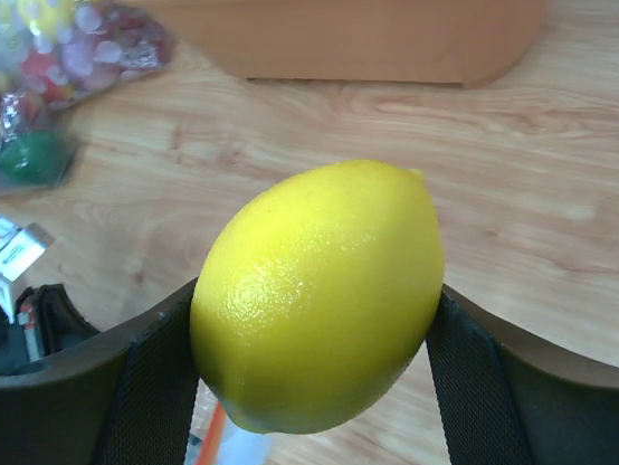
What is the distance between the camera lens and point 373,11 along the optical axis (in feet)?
0.940

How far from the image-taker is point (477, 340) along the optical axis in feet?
0.314

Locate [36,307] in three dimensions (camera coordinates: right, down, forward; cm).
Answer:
(-21.7, 6.0, 34.7)

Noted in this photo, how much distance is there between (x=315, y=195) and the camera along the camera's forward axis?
0.111m

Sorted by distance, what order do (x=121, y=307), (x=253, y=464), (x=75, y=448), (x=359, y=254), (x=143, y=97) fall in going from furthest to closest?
(x=143, y=97) > (x=121, y=307) > (x=253, y=464) > (x=359, y=254) > (x=75, y=448)

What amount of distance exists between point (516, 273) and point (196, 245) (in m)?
0.313

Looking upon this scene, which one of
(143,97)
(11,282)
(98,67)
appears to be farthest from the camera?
(143,97)

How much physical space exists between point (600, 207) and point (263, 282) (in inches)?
12.71

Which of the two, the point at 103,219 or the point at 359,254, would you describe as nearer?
the point at 359,254

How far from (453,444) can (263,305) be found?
2.53 inches

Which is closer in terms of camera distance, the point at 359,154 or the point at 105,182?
the point at 359,154

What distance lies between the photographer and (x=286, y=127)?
455 millimetres

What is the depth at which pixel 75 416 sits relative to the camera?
2.61 inches

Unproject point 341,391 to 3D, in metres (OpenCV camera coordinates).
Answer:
(0.008, 0.039, 0.105)

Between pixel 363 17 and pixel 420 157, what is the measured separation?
0.453 feet

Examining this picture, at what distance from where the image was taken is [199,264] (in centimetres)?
45.9

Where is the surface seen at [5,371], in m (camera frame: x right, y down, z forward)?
(-0.242, 0.110, 0.346)

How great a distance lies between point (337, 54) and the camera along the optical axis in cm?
36.3

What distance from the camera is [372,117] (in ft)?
1.372

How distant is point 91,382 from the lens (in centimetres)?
7.1

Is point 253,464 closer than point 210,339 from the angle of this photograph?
No

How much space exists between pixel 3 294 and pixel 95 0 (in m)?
0.342

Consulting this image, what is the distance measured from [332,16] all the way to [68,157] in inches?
16.93
